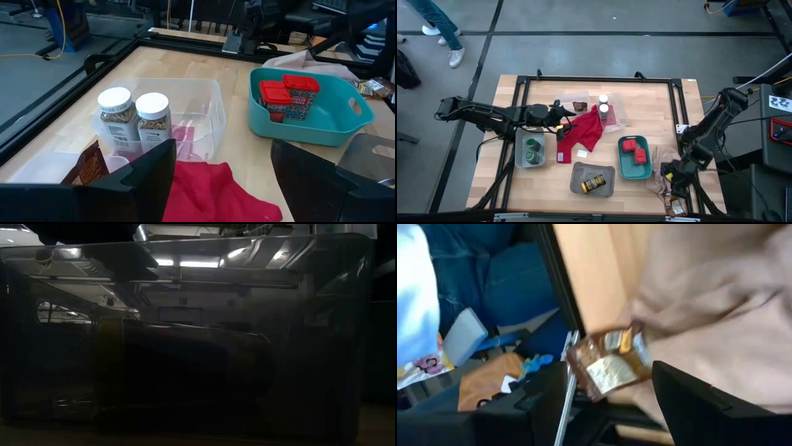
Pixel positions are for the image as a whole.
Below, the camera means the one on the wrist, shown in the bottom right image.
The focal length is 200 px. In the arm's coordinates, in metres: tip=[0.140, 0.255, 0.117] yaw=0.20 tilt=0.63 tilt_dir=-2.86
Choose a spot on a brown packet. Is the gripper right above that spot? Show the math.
Brown packet: pixel (610, 363)
Going straight down, the gripper lands at: (669, 323)
Offset right in the picture ≈ -0.066 m
Offset up in the picture ≈ -0.071 m
Picture right, in the arm's axes = (cos(yaw), sin(yaw)) = (cos(0.20), sin(0.20)) = (0.980, 0.199)
Picture up, in the arm's axes = (-sin(yaw), cos(yaw)) = (-0.199, 0.980)
Move = offset right * picture right + offset up * picture up = -0.066 * (0.980, 0.199) + (-0.071) * (-0.199, 0.980) = (-0.051, -0.083) m
Goal = tip + move = (0.140, 0.255) + (-0.051, -0.083) = (0.089, 0.172) m
Distance to move = sqrt((-0.051)^2 + (-0.083)^2) = 0.097 m
Lined up (within 0.02 m)? 0.097 >= 0.02, so no
